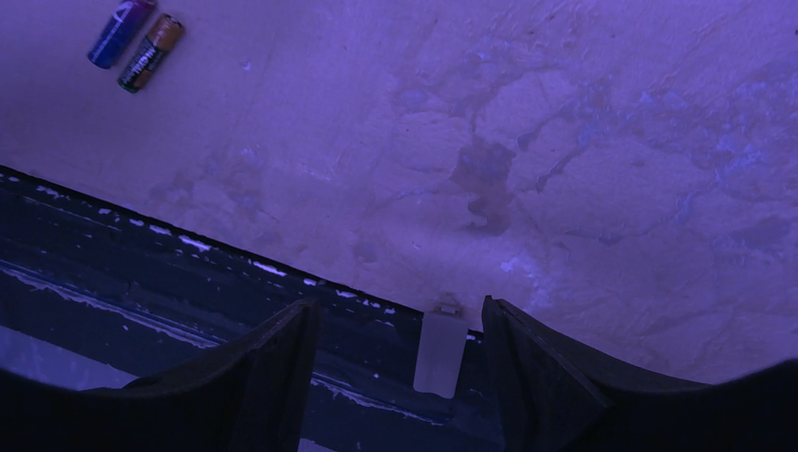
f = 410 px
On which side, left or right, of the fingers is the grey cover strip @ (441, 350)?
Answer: Right.
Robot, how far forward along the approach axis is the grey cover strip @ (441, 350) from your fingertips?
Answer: 2.2 cm.
